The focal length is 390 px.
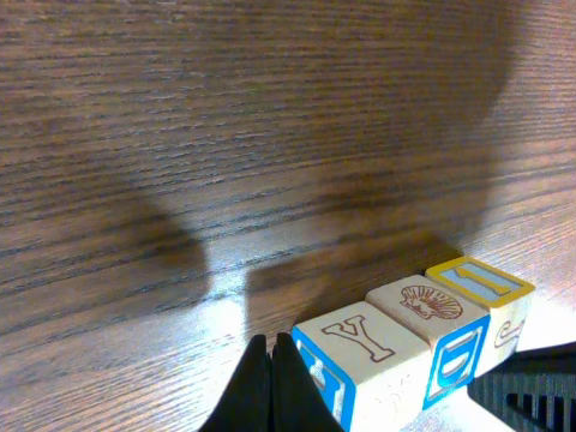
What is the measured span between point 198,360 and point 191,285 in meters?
0.025

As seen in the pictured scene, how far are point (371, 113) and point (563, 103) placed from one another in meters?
0.118

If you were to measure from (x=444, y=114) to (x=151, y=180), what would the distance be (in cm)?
10.0

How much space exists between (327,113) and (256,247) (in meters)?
0.041

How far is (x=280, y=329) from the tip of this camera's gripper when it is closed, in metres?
0.027

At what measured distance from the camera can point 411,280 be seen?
14.9cm

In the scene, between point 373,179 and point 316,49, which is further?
point 373,179

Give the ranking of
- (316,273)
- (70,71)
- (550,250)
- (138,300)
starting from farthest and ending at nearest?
(550,250), (316,273), (138,300), (70,71)

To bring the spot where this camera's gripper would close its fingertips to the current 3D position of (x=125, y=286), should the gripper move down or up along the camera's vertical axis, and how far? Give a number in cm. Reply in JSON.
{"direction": "up", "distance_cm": 1.8}

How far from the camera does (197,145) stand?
0.089 m

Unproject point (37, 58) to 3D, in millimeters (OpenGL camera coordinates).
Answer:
(-44, 28, -67)

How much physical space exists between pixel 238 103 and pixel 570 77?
16.1 centimetres

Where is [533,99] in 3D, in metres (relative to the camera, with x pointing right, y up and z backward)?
(0.100, 0.048, -0.162)

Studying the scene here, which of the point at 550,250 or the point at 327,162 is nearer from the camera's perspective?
the point at 327,162

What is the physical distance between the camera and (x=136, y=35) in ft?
0.245

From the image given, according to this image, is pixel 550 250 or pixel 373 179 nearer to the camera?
pixel 373 179

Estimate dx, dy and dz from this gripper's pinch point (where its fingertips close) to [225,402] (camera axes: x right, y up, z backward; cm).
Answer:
(-0.6, 0.4, 3.2)

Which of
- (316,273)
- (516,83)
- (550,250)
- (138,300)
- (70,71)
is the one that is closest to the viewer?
(70,71)

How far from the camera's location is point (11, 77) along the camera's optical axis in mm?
66

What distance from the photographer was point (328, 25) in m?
0.098

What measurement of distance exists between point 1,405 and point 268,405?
0.062 metres

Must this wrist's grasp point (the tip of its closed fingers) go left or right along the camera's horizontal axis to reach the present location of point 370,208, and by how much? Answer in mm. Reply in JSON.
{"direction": "right", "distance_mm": 31}

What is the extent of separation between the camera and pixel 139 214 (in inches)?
3.39

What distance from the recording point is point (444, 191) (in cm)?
14.8

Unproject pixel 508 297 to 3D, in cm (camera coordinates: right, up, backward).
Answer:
(7.9, -2.9, -14.2)

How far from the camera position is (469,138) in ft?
0.478

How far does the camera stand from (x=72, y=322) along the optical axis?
0.280ft
